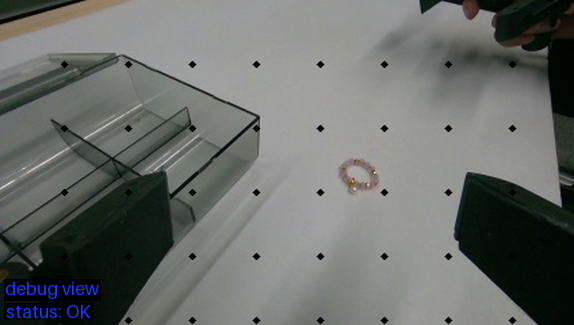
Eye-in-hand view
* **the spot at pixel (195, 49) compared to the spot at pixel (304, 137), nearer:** spot at pixel (304, 137)
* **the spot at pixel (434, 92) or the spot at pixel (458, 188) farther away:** spot at pixel (434, 92)
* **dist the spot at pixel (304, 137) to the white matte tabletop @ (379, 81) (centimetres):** 11.8
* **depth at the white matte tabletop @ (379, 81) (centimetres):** 29.8
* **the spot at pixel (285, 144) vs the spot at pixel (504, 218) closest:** spot at pixel (504, 218)
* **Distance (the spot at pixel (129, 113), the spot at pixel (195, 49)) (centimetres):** 12.1
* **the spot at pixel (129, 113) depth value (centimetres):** 23.1
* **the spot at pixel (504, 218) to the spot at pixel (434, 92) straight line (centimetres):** 25.5
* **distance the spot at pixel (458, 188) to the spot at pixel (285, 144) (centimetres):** 13.1
